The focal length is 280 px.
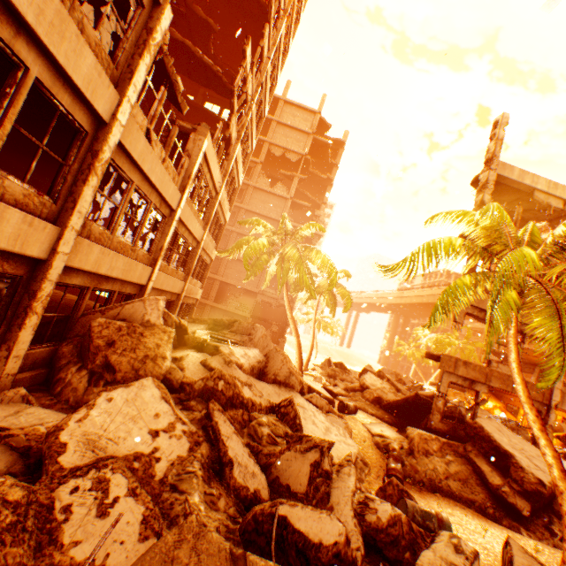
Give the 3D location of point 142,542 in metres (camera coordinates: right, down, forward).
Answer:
(-1.47, 2.72, 2.97)

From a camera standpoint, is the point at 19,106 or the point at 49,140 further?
the point at 49,140

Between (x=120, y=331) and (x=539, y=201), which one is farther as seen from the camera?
(x=539, y=201)

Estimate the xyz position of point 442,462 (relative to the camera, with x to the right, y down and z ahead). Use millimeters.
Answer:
(5469, 6135, 9695)

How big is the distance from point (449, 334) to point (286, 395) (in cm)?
4717

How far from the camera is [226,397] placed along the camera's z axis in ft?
20.5

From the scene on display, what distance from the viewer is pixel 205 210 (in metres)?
15.8

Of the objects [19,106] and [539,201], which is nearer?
[19,106]

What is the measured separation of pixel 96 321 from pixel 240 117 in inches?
584

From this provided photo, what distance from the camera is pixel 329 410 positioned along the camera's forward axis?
431 inches

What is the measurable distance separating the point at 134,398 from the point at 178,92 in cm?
855

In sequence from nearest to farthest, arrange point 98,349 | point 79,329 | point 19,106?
point 19,106 < point 98,349 < point 79,329

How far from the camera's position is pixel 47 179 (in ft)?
44.5

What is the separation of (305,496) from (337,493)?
0.49 m

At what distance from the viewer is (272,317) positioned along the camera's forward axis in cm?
4391

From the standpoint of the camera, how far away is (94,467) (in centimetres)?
352

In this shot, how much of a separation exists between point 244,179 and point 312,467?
114 ft

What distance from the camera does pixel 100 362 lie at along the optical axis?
6.21m

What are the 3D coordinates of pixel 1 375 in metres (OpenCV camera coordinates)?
(-5.14, 1.69, 5.17)

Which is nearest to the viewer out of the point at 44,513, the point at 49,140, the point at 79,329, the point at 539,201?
the point at 44,513

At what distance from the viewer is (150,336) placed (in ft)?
22.8

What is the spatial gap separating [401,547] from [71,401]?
6.31 m

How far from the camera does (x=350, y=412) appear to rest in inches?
502
